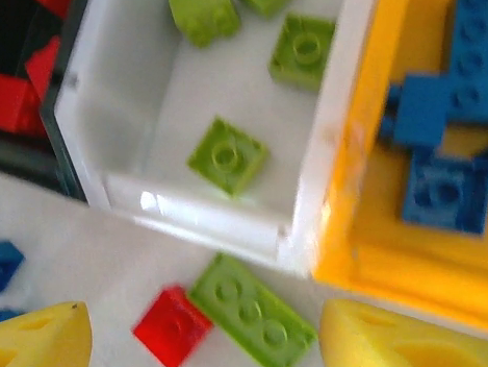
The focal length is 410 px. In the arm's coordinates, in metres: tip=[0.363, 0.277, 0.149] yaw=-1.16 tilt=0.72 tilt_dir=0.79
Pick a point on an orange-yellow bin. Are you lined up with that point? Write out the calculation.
Orange-yellow bin: pixel (476, 280)
Where the gripper would land, going straight down: (279, 279)
Error right in the image ≈ 0.078 m
Error up in the image ≈ 0.004 m
Image right, in the arm's axes = (cos(yaw), sin(yaw)) = (cos(-1.16), sin(-1.16)) = (0.399, -0.917)
Image up, in the arm's axes = (-sin(yaw), cos(yaw)) = (0.917, 0.399)
Move = error right × image right + error up × image up = 0.078 × (0.399, -0.917) + 0.004 × (0.917, 0.399) = (0.035, -0.070) m
New position = tip + move = (0.363, 0.277) + (0.035, -0.070) = (0.398, 0.207) m
Distance to move = √(0.035² + (-0.070)²) = 0.078 m
Lined up (within 0.02 m)? 0.078 ≥ 0.02, so no
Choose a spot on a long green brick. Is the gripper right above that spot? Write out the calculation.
Long green brick: pixel (228, 295)
Where the gripper would land, going straight down: (279, 279)
Error right in the image ≈ -0.026 m
Error up in the image ≈ -0.007 m
Image right, in the arm's axes = (cos(yaw), sin(yaw)) = (cos(-1.16), sin(-1.16)) = (0.399, -0.917)
Image up, in the arm's axes = (-sin(yaw), cos(yaw)) = (0.917, 0.399)
Move = error right × image right + error up × image up = -0.026 × (0.399, -0.917) + (-0.007) × (0.917, 0.399) = (-0.017, 0.021) m
New position = tip + move = (0.363, 0.277) + (-0.017, 0.021) = (0.346, 0.298) m
Distance to move = √((-0.017)² + 0.021²) = 0.027 m
Lined up (within 0.02 m)? 0.027 ≥ 0.02, so no
